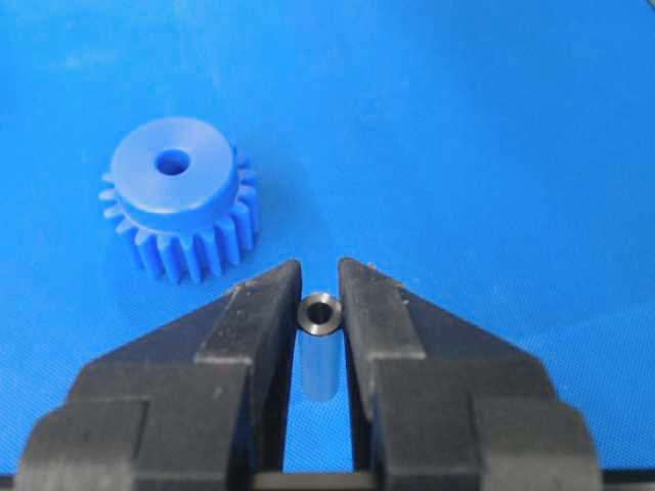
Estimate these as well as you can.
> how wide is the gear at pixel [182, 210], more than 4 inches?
no
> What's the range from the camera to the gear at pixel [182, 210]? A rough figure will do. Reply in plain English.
Roughly 10 inches.
